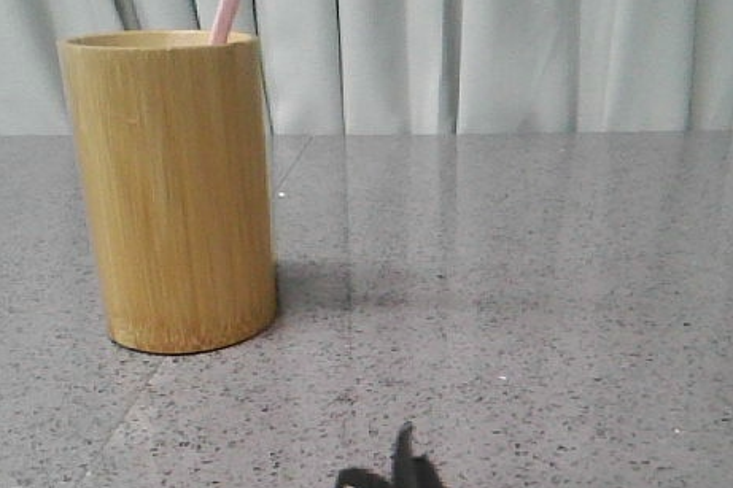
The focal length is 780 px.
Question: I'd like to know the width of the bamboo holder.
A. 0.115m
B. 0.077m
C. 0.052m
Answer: B

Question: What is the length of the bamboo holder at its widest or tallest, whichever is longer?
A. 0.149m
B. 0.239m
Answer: A

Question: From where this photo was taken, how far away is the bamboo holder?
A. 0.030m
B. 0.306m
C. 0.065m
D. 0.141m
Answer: B

